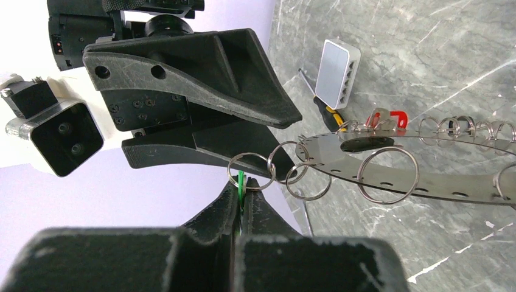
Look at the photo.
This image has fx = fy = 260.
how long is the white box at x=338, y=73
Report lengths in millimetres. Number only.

108

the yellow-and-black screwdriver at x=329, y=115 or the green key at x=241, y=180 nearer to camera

green key

